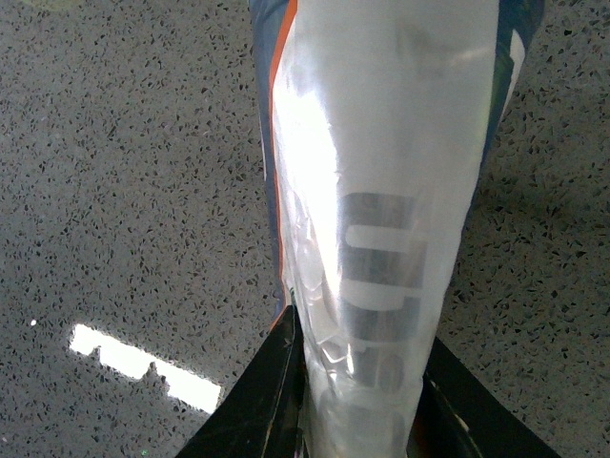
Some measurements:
Query: Which is the more distant of the point at x=562, y=432 and the point at x=340, y=29?
Result: the point at x=562, y=432
Query: How far into the scene is the point at x=327, y=135, counting from the camera?
Result: 63 mm
Query: Depth ordering question: the point at x=255, y=163 in front of the point at x=48, y=412 relative to the camera?
Result: yes
Query: how far away is the point at x=300, y=57 from the camera in this shot
Result: 64 mm
